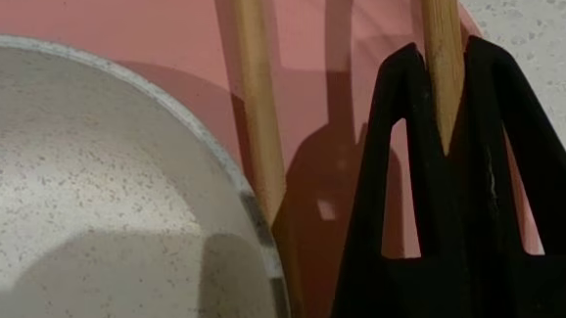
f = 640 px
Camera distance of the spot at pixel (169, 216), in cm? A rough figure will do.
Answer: 16
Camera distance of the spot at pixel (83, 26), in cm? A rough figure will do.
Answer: 18
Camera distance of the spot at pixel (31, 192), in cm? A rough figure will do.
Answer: 17
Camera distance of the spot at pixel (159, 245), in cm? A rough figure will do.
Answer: 16
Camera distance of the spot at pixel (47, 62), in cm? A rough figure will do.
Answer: 14
